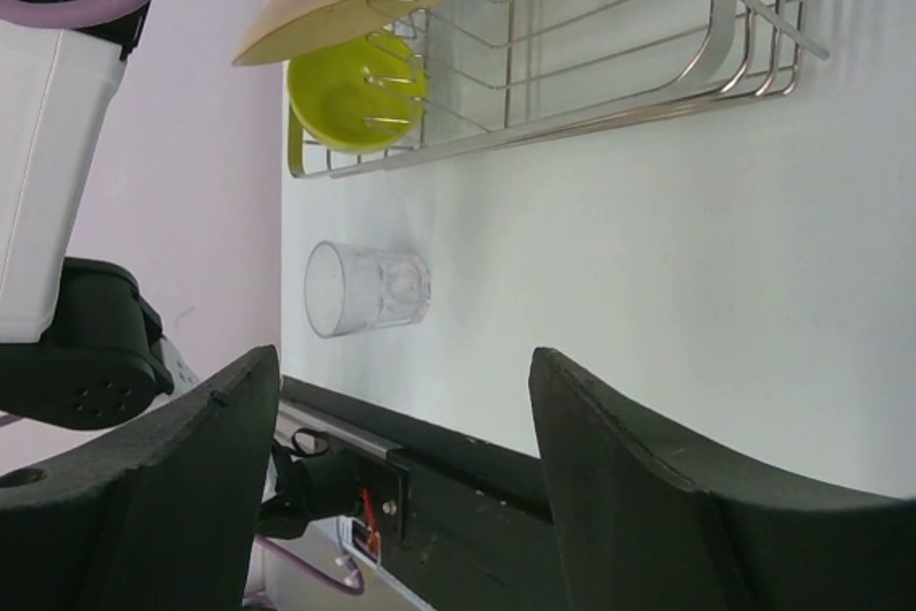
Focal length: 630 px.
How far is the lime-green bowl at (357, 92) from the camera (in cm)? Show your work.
Physical size ~ 10.9 cm
Opposite edges: (296, 116), (424, 77)
Apparent size = sqrt((424 - 296)**2 + (116 - 77)**2) = 134 px
Depth = focal length * physical size / apparent size = 630 * 10.9 / 134 = 51.2 cm
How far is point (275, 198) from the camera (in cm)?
94.4
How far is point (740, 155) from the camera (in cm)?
31.5
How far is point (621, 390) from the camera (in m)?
0.382
